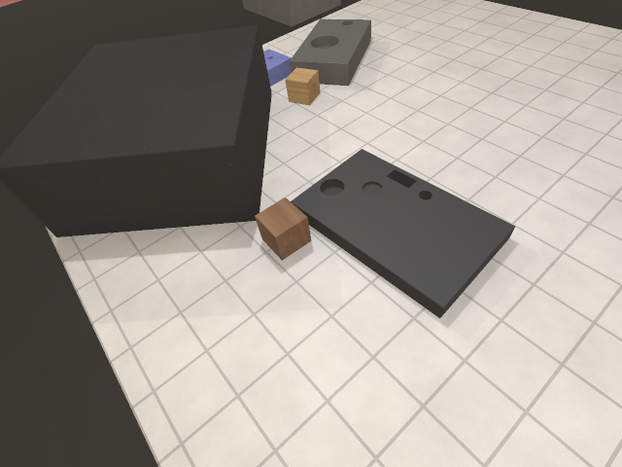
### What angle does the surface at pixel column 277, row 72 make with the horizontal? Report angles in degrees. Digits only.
89

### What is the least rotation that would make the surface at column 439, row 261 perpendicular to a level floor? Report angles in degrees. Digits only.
90

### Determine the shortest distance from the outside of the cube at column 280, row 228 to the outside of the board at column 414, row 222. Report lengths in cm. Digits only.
1

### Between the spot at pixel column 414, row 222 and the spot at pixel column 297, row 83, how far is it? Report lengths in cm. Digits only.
27

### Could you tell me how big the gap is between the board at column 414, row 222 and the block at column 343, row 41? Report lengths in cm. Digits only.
17

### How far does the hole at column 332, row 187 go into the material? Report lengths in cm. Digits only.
1

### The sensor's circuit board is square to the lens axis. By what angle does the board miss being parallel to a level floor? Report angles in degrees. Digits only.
41

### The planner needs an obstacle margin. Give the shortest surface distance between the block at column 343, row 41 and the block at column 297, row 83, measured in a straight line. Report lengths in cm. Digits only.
2

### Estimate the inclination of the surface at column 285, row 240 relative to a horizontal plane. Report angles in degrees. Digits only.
90

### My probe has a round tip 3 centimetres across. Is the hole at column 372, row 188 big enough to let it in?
No

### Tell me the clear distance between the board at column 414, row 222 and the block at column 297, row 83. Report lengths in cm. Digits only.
14

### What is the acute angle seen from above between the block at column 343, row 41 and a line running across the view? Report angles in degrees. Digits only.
72

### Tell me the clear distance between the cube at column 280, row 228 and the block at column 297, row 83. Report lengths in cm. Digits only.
21

